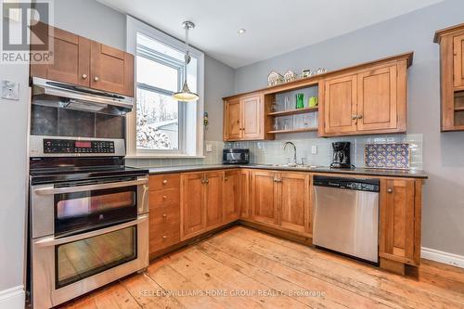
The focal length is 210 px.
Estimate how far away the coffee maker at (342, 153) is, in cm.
270.3
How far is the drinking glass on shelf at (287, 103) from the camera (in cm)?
338.3
